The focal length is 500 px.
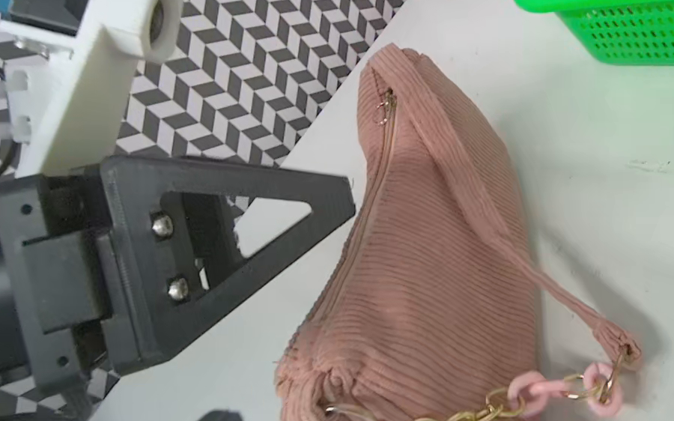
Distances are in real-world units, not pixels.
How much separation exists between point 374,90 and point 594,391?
20.3 cm

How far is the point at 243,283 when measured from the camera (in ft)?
0.617

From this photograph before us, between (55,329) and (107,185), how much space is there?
4.5cm

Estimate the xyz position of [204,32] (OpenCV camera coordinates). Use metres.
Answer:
(-0.164, -0.216, 0.669)

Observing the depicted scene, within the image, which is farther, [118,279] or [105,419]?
[105,419]

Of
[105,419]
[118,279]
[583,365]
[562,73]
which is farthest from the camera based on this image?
[105,419]

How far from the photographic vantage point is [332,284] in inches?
9.82

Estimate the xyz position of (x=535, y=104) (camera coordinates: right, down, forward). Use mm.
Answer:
(169, -82, 394)

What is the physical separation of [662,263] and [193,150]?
57.5 cm

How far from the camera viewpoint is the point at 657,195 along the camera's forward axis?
0.907 ft

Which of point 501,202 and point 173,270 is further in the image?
point 501,202

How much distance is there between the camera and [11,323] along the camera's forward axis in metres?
0.213

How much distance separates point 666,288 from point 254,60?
58.7 cm

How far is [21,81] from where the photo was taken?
0.221m

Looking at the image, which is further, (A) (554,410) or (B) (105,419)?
(B) (105,419)

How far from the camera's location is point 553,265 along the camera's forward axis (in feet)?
1.000

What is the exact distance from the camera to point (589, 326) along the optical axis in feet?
0.841

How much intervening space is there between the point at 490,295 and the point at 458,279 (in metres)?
0.023

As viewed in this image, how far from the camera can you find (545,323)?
291mm

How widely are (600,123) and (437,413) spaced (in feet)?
0.742

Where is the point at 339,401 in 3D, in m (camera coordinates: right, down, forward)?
(0.004, 0.072, 0.225)

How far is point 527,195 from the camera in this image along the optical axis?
1.145ft

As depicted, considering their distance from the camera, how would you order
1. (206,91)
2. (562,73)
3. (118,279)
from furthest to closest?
(206,91), (562,73), (118,279)
